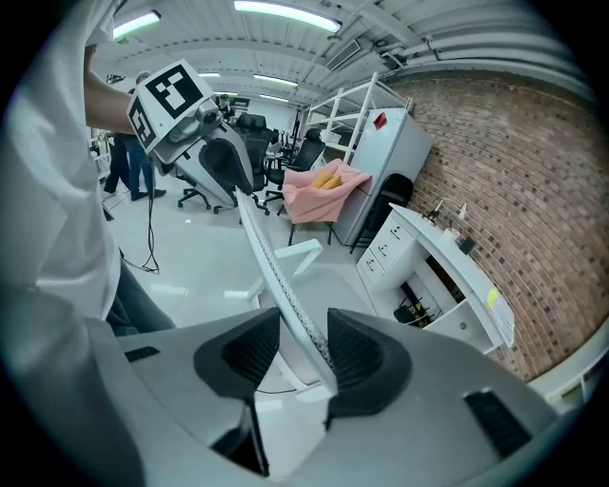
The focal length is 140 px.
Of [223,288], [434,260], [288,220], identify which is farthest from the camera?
[288,220]

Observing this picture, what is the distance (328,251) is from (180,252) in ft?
4.86

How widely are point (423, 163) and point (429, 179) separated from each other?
0.611 feet

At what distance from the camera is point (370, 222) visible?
141.1 cm

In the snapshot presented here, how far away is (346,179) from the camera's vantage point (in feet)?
4.44

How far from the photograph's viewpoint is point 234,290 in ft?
3.20

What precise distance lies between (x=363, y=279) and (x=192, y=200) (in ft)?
7.74

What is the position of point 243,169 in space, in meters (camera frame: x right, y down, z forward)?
(-0.091, -0.103, 0.193)

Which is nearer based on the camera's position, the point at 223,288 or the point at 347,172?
the point at 223,288

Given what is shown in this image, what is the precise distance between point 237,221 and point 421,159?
2123mm

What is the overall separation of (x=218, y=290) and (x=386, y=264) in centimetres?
135.0

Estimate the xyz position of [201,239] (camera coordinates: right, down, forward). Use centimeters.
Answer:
(-100.8, 0.6, 123.4)

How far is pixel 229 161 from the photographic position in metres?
0.20

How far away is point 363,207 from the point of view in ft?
4.57

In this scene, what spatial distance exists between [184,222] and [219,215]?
414 mm

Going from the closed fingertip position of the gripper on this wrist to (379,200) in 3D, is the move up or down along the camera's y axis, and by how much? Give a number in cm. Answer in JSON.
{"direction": "up", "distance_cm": 43.1}

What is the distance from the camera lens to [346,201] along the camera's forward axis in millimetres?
1630

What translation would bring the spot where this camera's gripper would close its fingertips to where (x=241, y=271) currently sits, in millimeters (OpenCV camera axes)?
(-511, 218, 1006)

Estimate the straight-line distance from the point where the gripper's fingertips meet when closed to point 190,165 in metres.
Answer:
0.20

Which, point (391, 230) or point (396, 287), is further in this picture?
point (396, 287)

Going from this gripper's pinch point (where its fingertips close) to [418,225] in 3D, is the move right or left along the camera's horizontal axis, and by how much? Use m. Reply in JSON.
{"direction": "right", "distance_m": 0.830}

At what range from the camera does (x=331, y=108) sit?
250.0 centimetres

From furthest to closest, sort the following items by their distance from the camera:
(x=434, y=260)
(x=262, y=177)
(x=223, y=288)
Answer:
(x=262, y=177) → (x=434, y=260) → (x=223, y=288)

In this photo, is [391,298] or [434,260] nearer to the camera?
[434,260]

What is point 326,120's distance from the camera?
215.6 centimetres

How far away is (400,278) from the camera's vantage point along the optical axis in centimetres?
125.6

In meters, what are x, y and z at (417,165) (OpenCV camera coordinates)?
(1.175, -0.756, 1.173)
